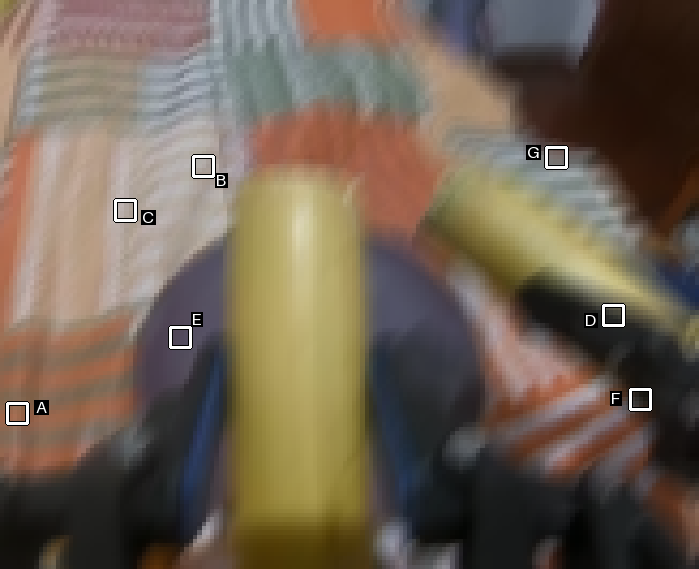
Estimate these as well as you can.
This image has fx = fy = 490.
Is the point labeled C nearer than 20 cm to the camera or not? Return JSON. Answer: {"result": false}
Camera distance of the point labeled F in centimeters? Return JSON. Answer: {"result_cm": 11}
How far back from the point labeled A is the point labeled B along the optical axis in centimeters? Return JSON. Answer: {"result_cm": 13}
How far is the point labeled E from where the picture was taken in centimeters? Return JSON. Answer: {"result_cm": 26}
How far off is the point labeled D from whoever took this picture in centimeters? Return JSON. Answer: {"result_cm": 12}
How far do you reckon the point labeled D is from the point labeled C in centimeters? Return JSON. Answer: {"result_cm": 32}
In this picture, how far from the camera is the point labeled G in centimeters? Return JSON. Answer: {"result_cm": 44}
